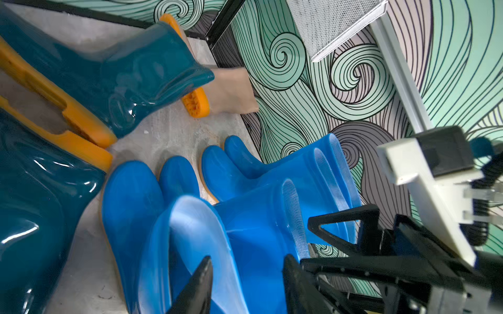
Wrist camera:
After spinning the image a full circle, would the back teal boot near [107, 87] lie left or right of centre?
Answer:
left
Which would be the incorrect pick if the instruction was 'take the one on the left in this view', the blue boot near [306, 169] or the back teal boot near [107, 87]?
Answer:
the blue boot
